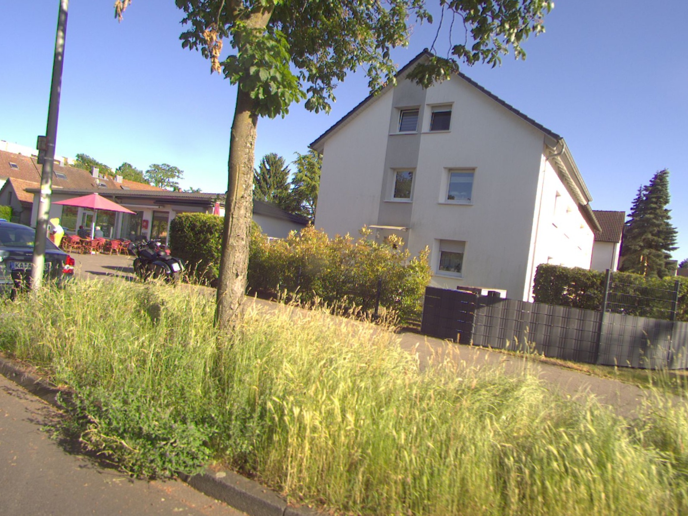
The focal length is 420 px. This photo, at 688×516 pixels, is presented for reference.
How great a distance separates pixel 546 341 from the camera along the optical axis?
27.5 ft

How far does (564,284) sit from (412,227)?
6.51m

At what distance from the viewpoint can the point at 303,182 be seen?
54.2 meters

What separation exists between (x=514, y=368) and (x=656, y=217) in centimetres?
4598

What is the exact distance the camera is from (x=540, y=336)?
8.45m

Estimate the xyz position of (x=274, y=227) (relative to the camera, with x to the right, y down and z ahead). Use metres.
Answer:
(-3.98, -1.69, 25.00)

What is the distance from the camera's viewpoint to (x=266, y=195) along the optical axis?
71482 mm

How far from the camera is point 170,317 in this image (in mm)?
5278

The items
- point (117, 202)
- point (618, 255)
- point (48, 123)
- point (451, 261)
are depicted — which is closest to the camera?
point (48, 123)

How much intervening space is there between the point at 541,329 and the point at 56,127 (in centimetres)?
910

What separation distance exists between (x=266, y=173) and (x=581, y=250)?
5639 centimetres

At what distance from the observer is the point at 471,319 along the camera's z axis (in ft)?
28.7

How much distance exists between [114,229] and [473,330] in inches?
972

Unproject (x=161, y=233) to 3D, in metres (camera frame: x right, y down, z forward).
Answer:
(-12.02, -1.56, 28.87)

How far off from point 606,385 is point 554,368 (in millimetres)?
951

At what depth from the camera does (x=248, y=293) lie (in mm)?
4585

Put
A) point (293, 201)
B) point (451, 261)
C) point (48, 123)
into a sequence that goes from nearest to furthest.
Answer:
point (48, 123) < point (451, 261) < point (293, 201)

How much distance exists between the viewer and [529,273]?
1499 centimetres

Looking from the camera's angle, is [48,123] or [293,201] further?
[293,201]

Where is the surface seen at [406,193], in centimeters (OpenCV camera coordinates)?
(306, -302, 2061)

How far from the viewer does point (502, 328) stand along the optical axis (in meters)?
8.60

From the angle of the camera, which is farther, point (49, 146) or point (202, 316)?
point (49, 146)
